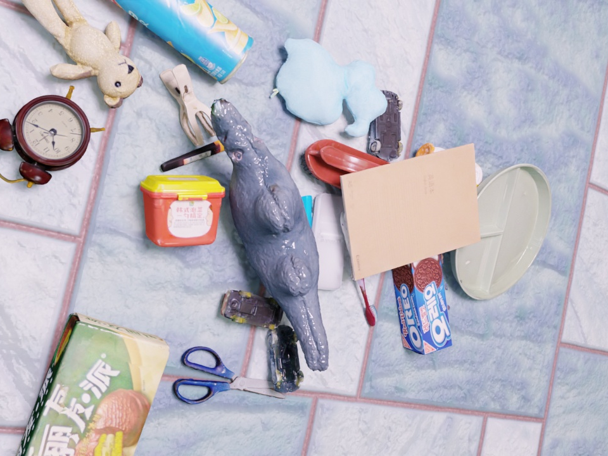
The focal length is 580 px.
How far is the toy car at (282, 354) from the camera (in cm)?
79.1
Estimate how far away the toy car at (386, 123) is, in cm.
85.5
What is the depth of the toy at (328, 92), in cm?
79.7
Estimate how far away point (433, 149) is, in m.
0.862
